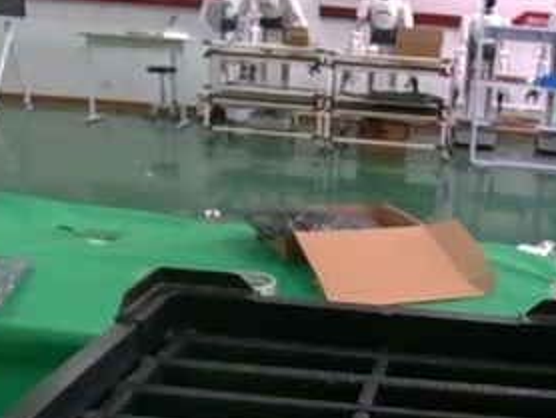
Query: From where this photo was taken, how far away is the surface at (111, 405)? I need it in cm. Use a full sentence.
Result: Along the camera's viewing axis, the surface at (111, 405) is 45 centimetres out.
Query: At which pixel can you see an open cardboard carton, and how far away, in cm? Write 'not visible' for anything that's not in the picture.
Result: (383, 255), 121 centimetres
